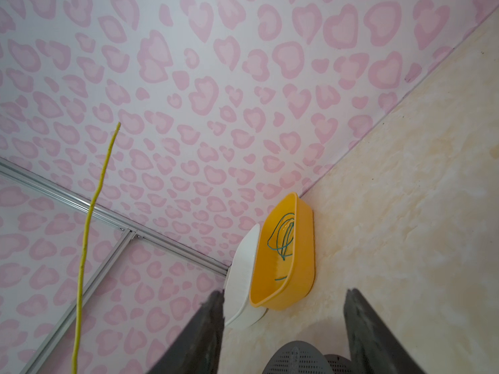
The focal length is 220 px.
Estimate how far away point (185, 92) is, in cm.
56.6
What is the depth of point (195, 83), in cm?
55.2
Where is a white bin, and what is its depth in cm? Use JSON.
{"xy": [243, 314], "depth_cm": 50.0}
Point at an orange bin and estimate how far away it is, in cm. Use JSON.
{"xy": [281, 296], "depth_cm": 42.0}
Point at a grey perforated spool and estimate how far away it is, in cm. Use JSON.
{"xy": [296, 358], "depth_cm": 29.1}
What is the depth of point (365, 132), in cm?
57.4
